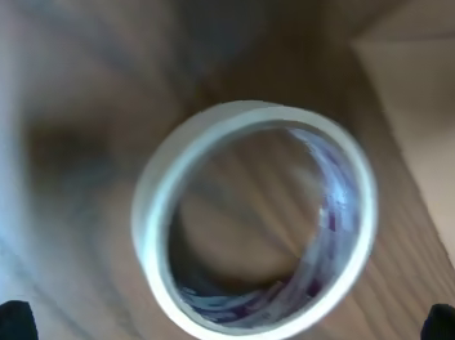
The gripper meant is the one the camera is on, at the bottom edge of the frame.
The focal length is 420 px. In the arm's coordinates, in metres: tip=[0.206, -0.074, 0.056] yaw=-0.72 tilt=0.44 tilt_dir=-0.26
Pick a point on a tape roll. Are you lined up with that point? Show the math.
Tape roll: pixel (251, 320)
Spot straight below the gripper: (168, 248)
Error right in the picture ≈ 0.034 m
Error up in the picture ≈ -0.041 m
Picture right, in the arm's axes = (cos(yaw), sin(yaw)) = (cos(-0.72), sin(-0.72)) = (0.752, -0.659)
Picture up, in the arm's axes = (-sin(yaw), cos(yaw)) = (0.659, 0.752)
Move = error right × picture right + error up × picture up = 0.034 × (0.752, -0.659) + (-0.041) × (0.659, 0.752) = (-0.001, -0.053) m
Target = tip + move = (0.206, -0.074) + (-0.001, -0.053) = (0.205, -0.127) m
Length of the move = √((-0.001)² + (-0.053)²) = 0.053 m
Lined up (within 0.02 m)? 0.053 ≥ 0.02, so no
